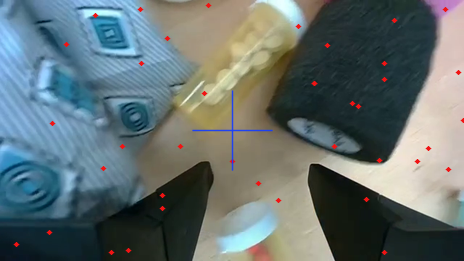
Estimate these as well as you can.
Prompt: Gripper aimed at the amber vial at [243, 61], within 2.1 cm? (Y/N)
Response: N

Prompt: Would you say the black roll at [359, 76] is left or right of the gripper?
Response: From what I can see, right.

